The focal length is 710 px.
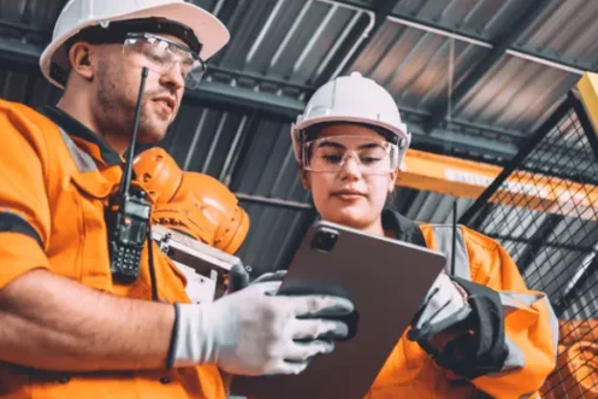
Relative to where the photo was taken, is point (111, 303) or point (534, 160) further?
point (534, 160)

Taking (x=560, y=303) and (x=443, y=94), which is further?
(x=443, y=94)

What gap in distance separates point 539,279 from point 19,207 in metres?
2.40

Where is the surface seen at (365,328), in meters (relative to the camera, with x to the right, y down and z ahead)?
(0.16, 0.31, 1.74)

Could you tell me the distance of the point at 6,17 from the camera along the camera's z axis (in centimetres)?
722

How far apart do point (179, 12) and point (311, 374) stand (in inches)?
45.9

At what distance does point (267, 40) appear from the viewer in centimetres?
756

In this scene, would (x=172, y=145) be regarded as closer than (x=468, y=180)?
No

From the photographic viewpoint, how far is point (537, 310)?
2.00m

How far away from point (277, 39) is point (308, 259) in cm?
626

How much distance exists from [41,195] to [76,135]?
327 mm

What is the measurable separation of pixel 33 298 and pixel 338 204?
1164 mm

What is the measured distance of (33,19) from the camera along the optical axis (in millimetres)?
7250

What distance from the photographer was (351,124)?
2451mm

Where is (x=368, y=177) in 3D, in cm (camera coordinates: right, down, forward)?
(24, -7, 236)

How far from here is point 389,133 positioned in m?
2.50

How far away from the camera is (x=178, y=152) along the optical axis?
860cm

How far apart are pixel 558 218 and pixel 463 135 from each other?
601cm

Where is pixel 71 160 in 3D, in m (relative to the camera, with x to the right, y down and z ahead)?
(-0.50, -0.09, 1.69)

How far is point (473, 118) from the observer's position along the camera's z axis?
8.72 m

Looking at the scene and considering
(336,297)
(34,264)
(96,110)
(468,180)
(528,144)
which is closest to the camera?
(34,264)

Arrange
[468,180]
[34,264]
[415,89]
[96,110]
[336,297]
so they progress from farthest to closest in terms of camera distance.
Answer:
[415,89], [468,180], [96,110], [336,297], [34,264]

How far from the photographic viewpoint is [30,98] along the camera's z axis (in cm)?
809
